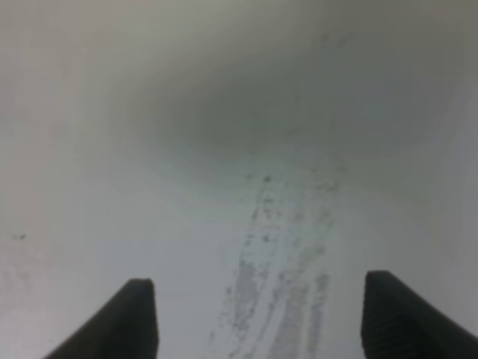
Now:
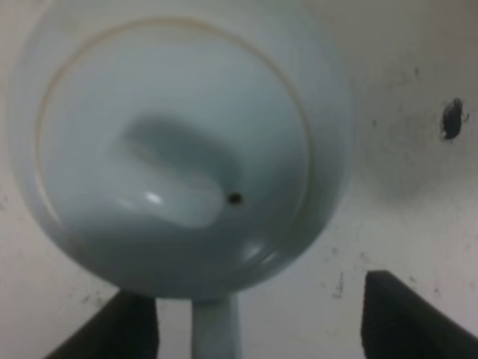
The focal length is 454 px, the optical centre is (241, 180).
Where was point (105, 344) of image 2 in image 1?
on the gripper
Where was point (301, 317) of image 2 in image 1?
out of view
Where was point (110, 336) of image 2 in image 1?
on the gripper
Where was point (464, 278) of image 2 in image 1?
out of view
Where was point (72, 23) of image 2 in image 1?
out of view
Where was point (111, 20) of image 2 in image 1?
out of view
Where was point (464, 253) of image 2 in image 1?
out of view
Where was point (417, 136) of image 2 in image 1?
out of view
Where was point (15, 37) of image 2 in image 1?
out of view
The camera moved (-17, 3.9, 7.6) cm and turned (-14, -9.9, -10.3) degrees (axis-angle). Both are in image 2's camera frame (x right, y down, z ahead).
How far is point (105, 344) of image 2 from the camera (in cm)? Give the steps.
In image 1: it moves with the camera, so can't triangulate
Depth by eye ~ 10.7 cm
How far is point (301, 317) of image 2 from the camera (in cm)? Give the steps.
In image 1: out of view, so can't triangulate
Depth by eye ~ 17.6 cm
